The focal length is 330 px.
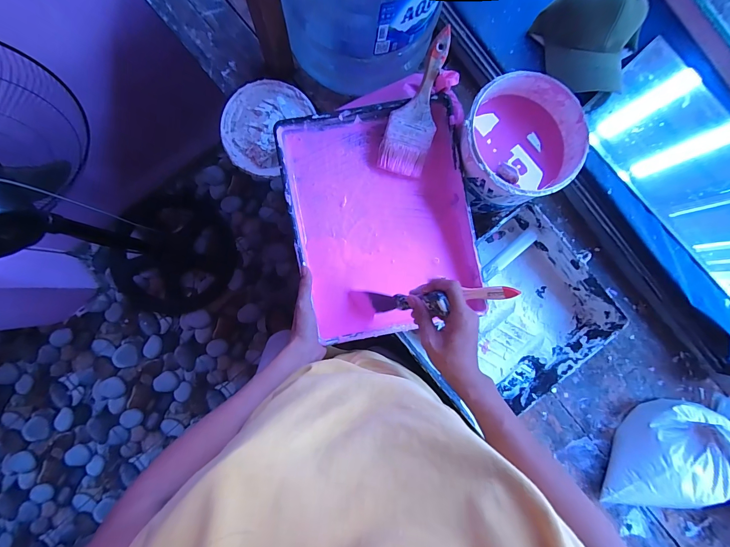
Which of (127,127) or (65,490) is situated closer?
(127,127)

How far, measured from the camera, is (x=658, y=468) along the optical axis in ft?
1.939

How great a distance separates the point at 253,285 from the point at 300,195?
89.2 cm

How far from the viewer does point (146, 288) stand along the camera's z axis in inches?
51.12

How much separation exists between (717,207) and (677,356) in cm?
47.0

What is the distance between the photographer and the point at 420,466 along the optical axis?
8.53 inches

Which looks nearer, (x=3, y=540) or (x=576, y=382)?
(x=576, y=382)

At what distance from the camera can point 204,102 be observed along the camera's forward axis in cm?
114.4

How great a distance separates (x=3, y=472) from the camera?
123.0 centimetres

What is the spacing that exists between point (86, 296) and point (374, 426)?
145.7 centimetres

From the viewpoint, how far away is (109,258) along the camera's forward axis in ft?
4.156

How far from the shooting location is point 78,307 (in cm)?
126.6

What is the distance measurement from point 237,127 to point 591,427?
0.902 meters

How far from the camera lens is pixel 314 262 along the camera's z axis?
0.540 metres

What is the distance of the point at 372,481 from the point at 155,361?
4.513 feet

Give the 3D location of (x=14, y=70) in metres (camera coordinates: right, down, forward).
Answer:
(-0.578, -0.336, 0.549)

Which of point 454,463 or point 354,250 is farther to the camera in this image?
point 354,250

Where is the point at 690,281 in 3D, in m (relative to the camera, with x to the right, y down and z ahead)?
(0.606, 0.014, 0.621)

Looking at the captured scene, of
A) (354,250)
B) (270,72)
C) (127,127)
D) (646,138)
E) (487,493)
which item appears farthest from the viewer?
(127,127)

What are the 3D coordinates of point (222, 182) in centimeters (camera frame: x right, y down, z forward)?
(-56.4, -36.1, 131.8)

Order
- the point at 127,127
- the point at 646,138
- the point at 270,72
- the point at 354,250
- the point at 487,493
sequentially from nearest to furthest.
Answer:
the point at 487,493, the point at 354,250, the point at 270,72, the point at 646,138, the point at 127,127

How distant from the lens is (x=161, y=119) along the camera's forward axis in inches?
42.51

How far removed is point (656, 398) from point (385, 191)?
680 millimetres
